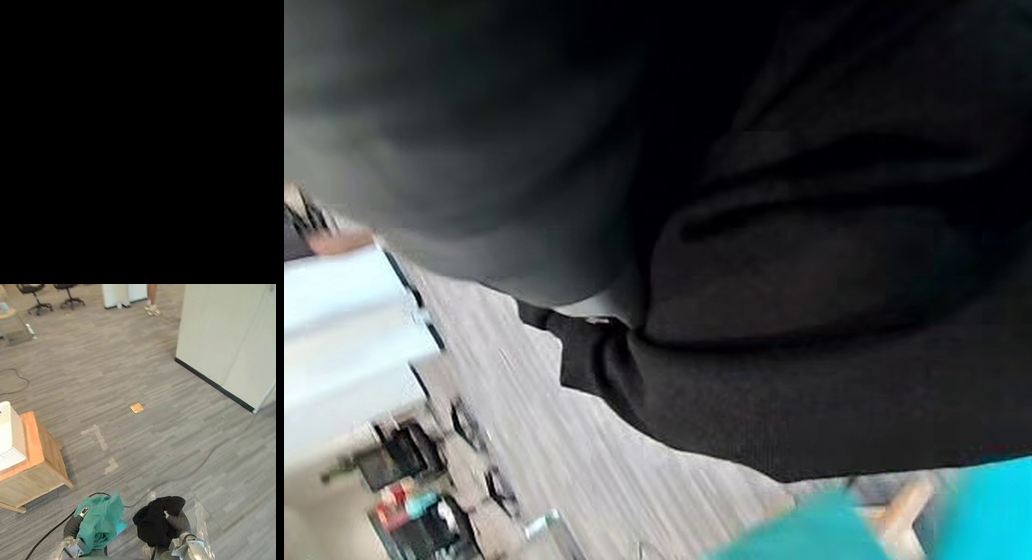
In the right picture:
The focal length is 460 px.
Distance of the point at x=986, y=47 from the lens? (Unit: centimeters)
~8.8cm.
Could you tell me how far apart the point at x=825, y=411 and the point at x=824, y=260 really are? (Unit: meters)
~0.030m.
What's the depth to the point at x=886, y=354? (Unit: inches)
~3.1in.
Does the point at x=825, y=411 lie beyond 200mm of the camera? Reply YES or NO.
NO.
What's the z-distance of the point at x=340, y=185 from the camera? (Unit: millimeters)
~64mm.
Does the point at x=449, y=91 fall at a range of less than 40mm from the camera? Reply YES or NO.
NO.
